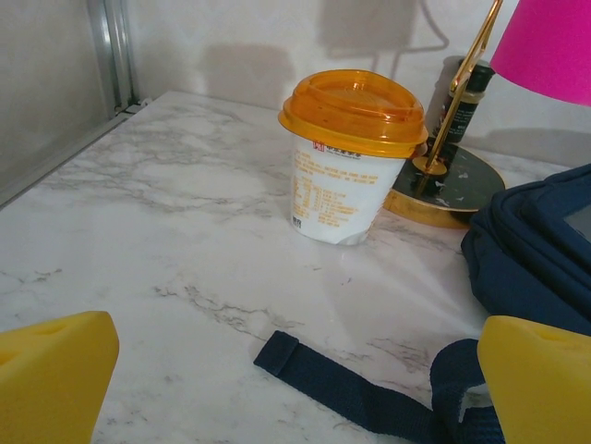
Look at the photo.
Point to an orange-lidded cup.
(351, 157)
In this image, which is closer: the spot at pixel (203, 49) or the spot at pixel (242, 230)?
the spot at pixel (242, 230)
